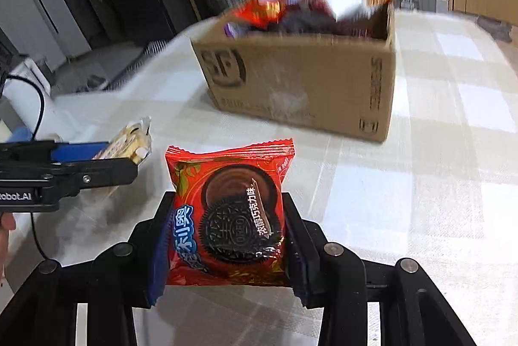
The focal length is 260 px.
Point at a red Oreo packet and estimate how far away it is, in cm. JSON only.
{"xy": [227, 227], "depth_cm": 9.0}
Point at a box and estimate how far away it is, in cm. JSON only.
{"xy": [322, 82], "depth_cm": 20.7}
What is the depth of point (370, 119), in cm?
20.1
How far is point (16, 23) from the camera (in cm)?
228.0
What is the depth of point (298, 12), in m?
0.229
